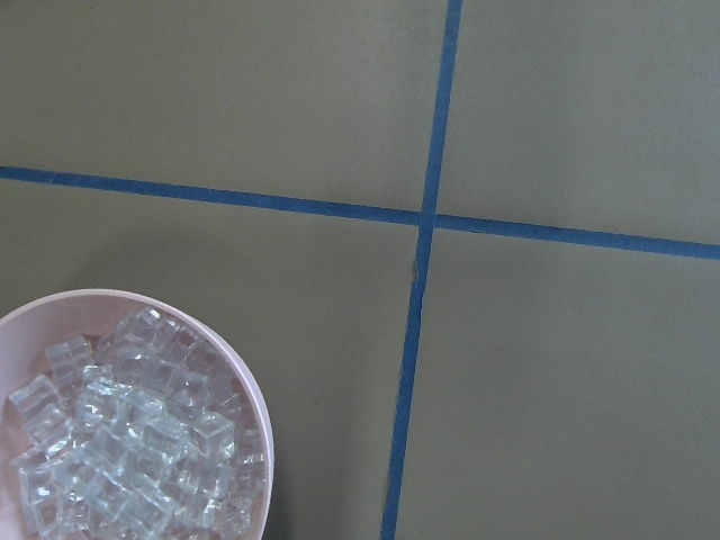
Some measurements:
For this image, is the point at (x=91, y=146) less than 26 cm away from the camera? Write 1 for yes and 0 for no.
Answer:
0
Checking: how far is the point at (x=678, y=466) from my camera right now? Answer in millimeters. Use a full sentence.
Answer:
The depth of the point at (x=678, y=466) is 353 mm.
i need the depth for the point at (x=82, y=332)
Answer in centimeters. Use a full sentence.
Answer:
The distance from the camera to the point at (x=82, y=332) is 34.7 cm.
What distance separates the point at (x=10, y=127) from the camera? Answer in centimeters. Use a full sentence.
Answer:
In this image, the depth of the point at (x=10, y=127) is roughly 40.9 cm.
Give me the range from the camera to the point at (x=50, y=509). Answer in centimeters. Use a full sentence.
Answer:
The range from the camera to the point at (x=50, y=509) is 32.5 cm.
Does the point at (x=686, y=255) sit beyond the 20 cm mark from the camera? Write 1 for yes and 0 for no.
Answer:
1
